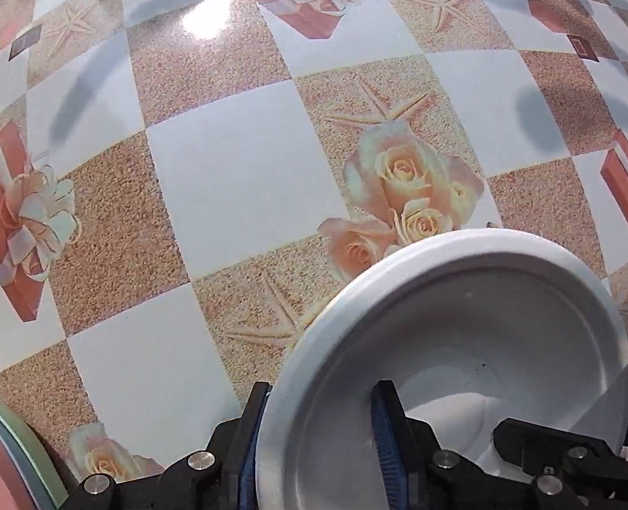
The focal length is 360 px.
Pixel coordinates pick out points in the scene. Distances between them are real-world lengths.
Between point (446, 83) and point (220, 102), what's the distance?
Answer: 9.7 centimeters.
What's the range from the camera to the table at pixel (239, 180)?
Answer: 12.7 centimeters.
